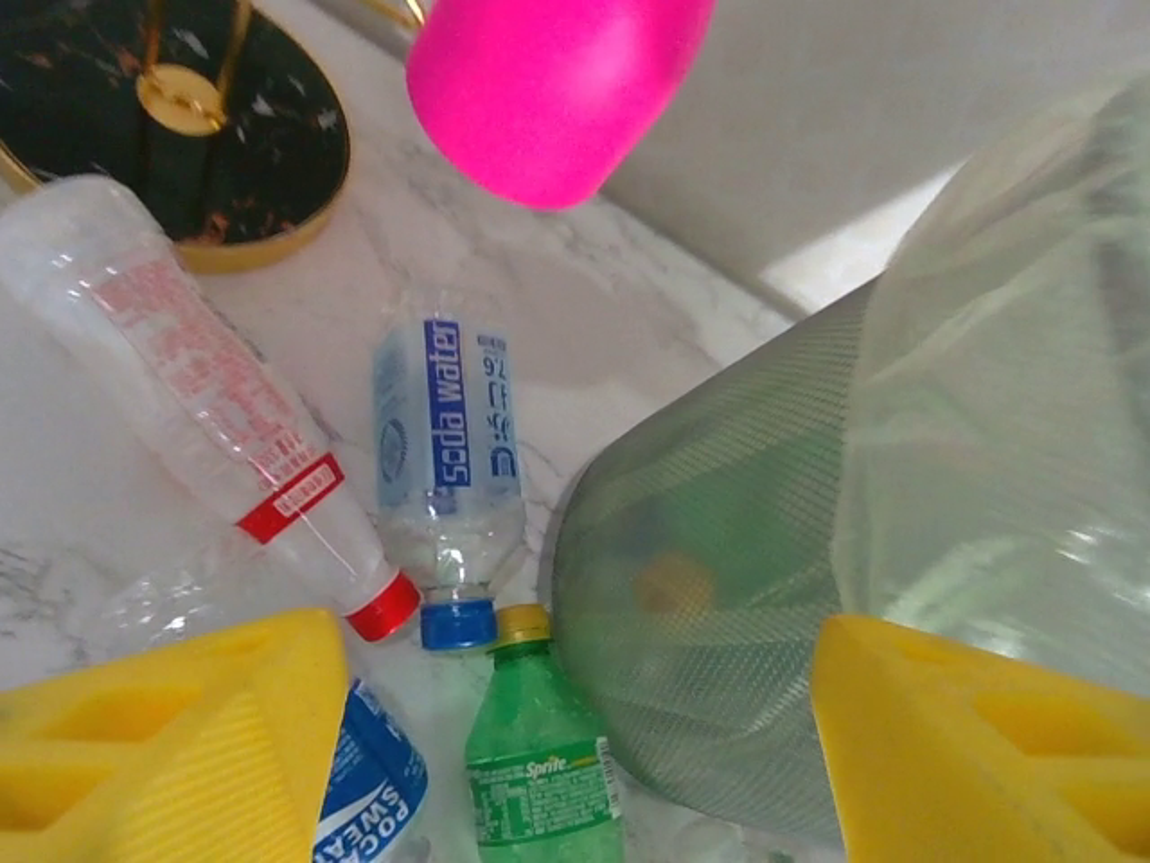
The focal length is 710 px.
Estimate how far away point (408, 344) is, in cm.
30.3
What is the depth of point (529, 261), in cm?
42.7
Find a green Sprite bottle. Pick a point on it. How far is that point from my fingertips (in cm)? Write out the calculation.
Where the fingertips would meet: at (579, 647), depth: about 9.5 cm
Green Sprite bottle: at (539, 756), depth: about 28.0 cm
Forward = object depth - fingertip depth = 28.0 - 9.5 = 18.5 cm
Right of the fingertips: about -1.4 cm
Down from the fingertips: about 10.1 cm
Total distance = sqrt(forward^2 + right^2 + down^2) = sqrt(18.5^2 + (-1.4)^2 + 10.1^2) = 21.1 cm
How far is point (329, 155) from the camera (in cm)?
35.0
